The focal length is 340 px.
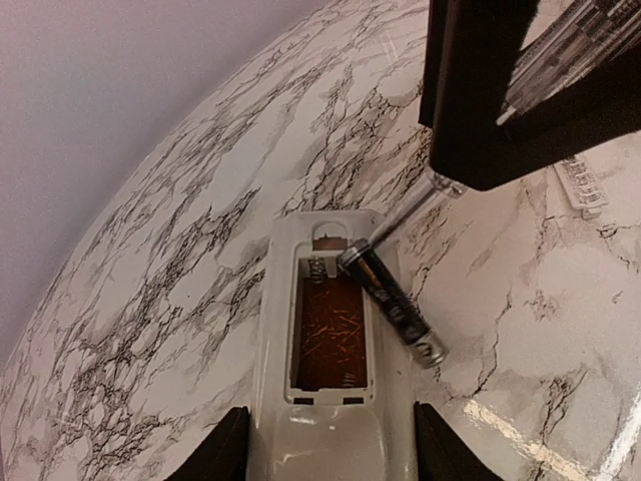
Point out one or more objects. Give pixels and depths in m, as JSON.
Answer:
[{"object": "printed code", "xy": [581, 184], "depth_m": 0.156}, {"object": "white remote control", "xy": [318, 441], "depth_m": 0.078}]

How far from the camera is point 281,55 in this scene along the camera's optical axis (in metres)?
0.476

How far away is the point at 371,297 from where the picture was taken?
0.104 meters

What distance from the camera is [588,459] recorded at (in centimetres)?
9.4

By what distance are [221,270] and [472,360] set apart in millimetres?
189

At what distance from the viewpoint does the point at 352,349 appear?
0.104m

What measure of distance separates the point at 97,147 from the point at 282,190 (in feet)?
1.313

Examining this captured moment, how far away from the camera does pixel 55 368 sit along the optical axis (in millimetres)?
302

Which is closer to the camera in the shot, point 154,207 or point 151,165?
point 154,207

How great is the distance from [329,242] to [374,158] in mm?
149

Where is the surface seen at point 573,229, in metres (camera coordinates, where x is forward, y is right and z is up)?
(0.151, 0.135, 0.010)

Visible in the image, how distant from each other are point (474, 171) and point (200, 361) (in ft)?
0.699

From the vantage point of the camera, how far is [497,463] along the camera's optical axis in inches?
4.45

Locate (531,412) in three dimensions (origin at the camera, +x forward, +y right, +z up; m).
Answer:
(0.118, 0.090, -0.072)

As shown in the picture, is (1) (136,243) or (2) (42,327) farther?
(2) (42,327)

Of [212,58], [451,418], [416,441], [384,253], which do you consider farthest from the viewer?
[212,58]

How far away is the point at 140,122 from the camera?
486mm

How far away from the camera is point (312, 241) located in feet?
0.391
